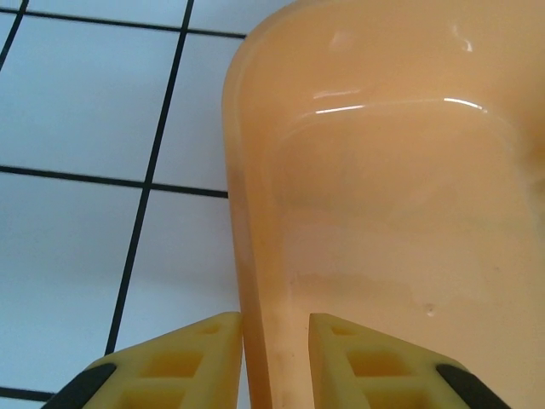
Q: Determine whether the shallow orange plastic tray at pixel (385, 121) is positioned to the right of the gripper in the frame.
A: yes
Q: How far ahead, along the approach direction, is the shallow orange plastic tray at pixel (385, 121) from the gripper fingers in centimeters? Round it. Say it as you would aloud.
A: twelve centimetres
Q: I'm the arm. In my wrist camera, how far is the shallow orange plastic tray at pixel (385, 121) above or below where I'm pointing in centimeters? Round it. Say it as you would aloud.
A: up three centimetres
